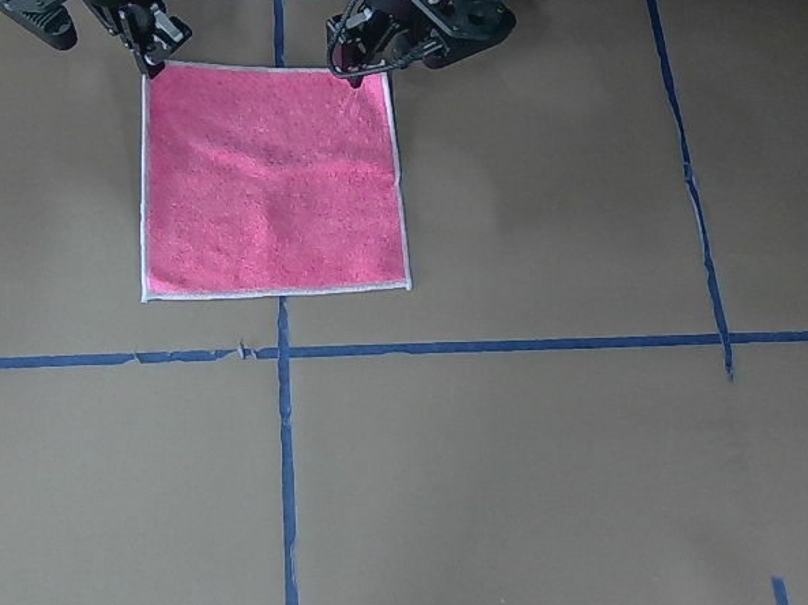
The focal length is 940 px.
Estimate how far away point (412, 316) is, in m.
0.851
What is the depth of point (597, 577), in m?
0.770
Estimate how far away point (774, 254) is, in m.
0.894
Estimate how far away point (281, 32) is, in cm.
96.9
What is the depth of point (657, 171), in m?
0.927
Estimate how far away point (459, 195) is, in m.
0.909
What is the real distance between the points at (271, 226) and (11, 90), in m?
0.299
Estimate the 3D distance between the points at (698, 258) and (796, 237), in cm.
10.2
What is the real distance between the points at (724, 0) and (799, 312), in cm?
35.7
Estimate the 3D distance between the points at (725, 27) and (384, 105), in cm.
38.7
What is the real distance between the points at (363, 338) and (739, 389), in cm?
34.0
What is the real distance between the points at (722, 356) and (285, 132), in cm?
45.8
